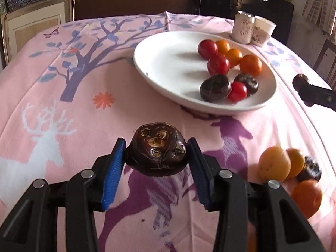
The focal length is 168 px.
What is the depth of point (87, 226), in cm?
4.4
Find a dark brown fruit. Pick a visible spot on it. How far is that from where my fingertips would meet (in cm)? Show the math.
Where the fingertips would meet: at (155, 144), depth ≈ 13.1 cm
Dark brown fruit: at (158, 149), depth ≈ 10.5 cm
Ahead = object depth − fingertip depth = 10.5 − 13.1 = -2.6 cm
Right of the fingertips ≈ 0.2 cm
Down from the fingertips ≈ -0.4 cm
Total distance = √(ahead² + right² + down²) = √((-2.6)² + 0.2² + (-0.4)²) = 2.6 cm
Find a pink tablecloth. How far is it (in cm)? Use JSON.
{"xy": [49, 112], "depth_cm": 20.7}
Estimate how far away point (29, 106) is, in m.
0.21
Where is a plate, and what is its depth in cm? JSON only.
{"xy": [166, 57], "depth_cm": 31.1}
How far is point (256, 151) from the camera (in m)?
0.18
